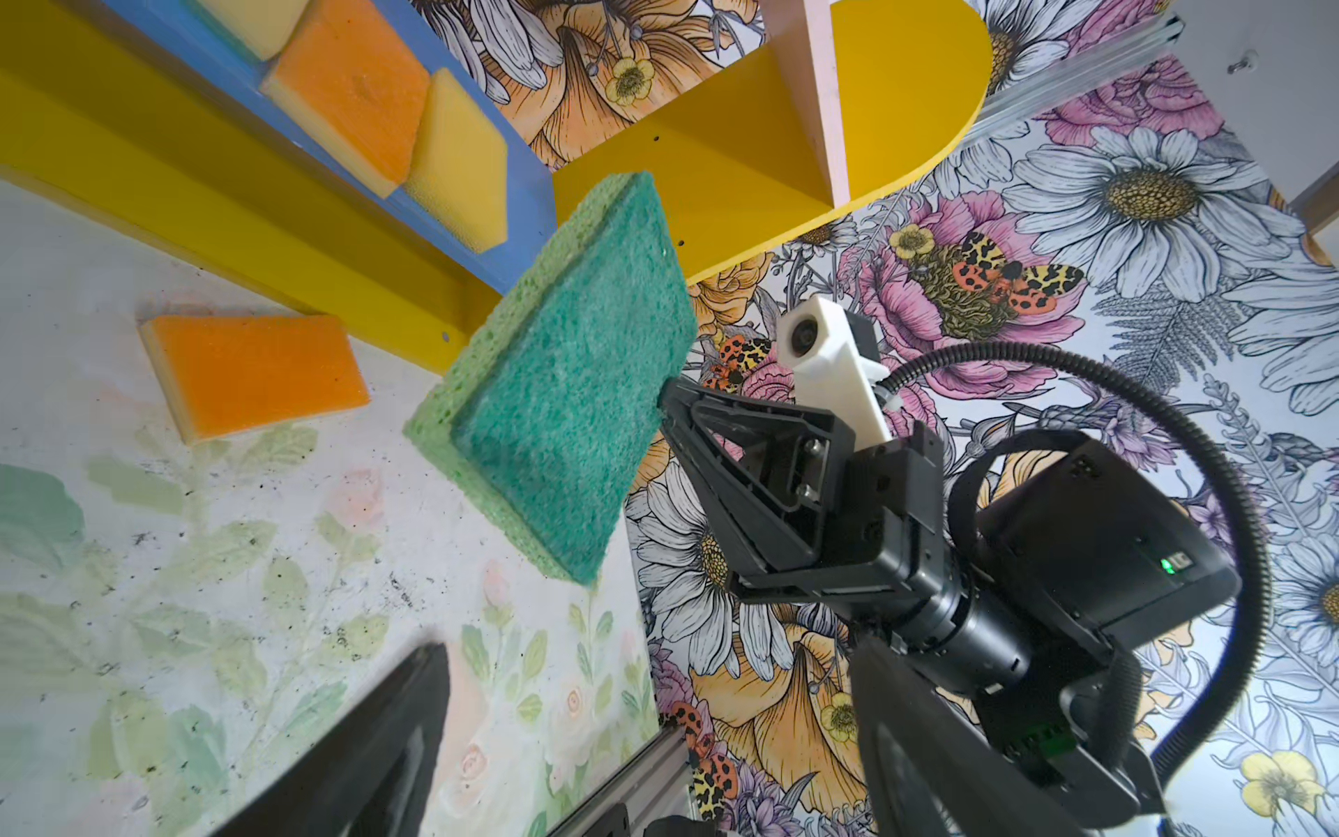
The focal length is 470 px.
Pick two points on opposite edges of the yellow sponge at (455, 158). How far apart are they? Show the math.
Actual span ≈ 11.9 cm
Edge pixels: (455, 77), (456, 236)
Span in pixels = √((456 - 455)² + (236 - 77)²) = 159 px
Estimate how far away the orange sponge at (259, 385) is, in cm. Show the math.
Actual span ≈ 6.9 cm
Edge pixels: (244, 316), (268, 424)
Span in pixels = √((268 - 244)² + (424 - 316)²) = 111 px
Depth = focal length × actual span / span in pixels = 470 × 6.9 / 111 = 29.2 cm
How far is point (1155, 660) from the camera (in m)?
0.54
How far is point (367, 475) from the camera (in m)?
0.38
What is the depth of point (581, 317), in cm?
13.8
